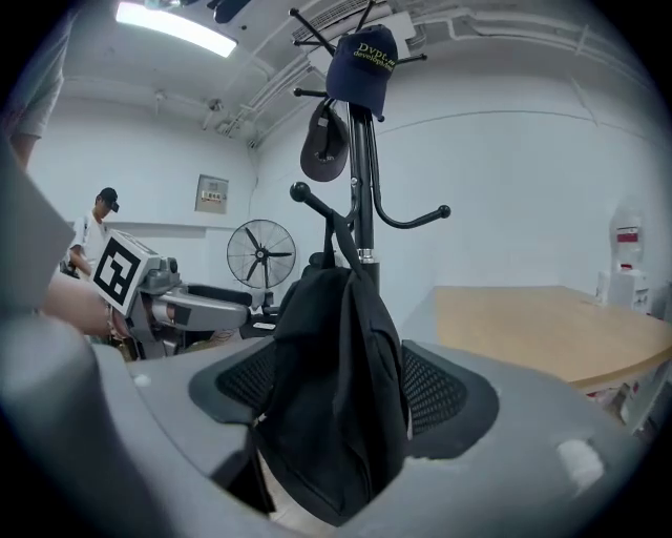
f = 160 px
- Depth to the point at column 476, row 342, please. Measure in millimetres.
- It's about 316mm away.
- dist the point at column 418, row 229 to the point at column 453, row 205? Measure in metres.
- About 0.309m, straight-line.
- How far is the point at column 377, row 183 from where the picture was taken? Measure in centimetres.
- Estimated at 24.2cm.
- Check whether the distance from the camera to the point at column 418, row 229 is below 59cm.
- no
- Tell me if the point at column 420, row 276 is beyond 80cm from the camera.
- yes
